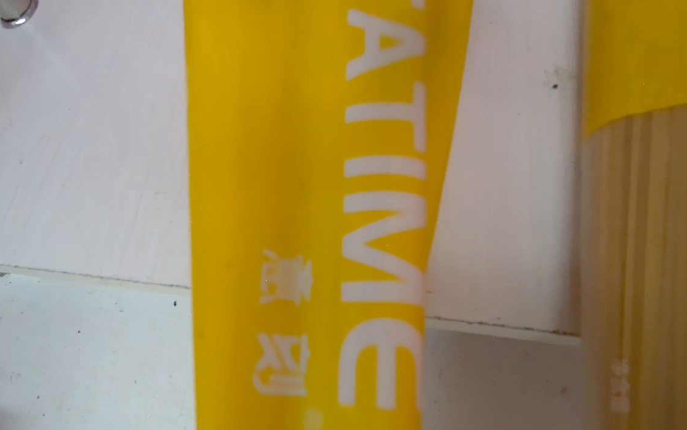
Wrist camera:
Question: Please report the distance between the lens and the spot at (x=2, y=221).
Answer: About 21.0 cm from the camera.

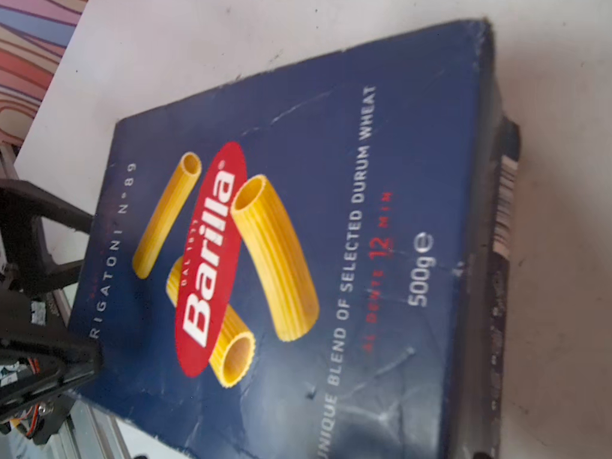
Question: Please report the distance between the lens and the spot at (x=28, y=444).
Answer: About 33.9 cm from the camera.

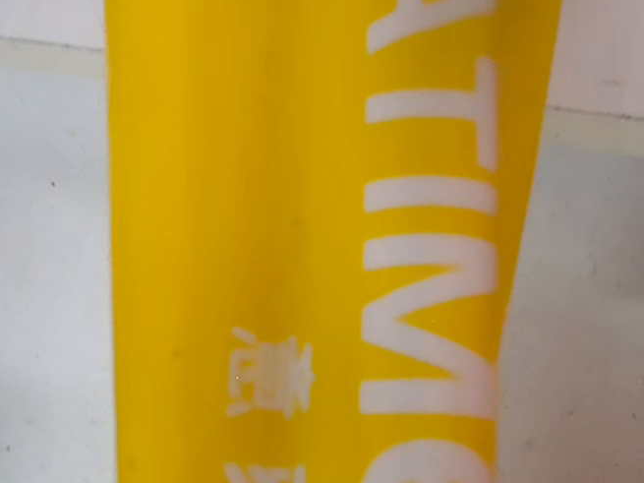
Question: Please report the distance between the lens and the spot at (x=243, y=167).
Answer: About 7.9 cm from the camera.

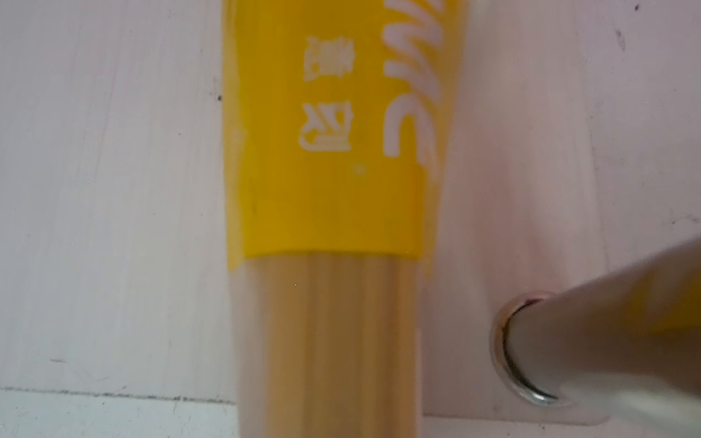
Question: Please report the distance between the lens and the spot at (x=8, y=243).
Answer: About 13.7 cm from the camera.

